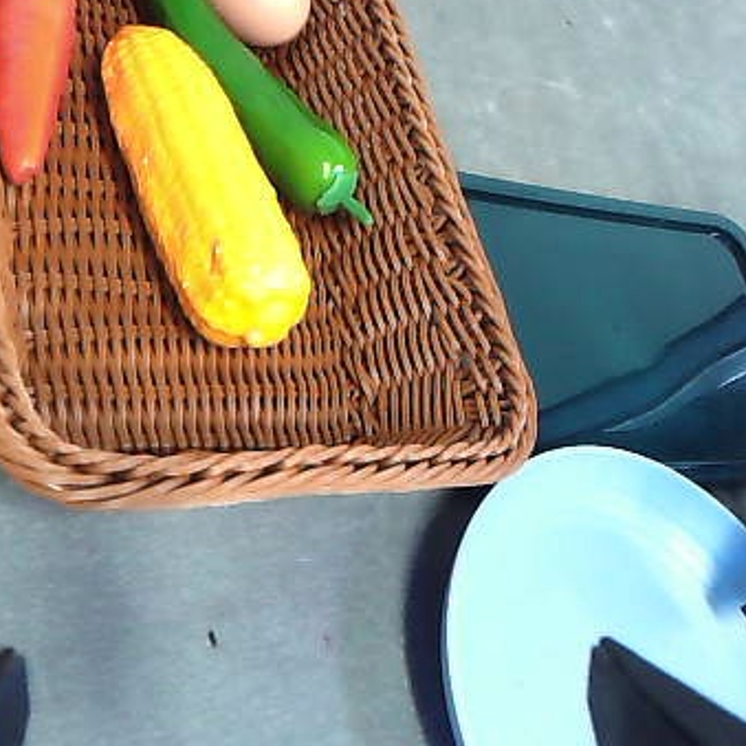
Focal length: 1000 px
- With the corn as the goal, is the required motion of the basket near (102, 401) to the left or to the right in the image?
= right
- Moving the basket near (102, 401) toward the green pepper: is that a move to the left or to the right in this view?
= right
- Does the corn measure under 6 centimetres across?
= yes
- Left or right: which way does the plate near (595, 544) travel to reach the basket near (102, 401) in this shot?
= left
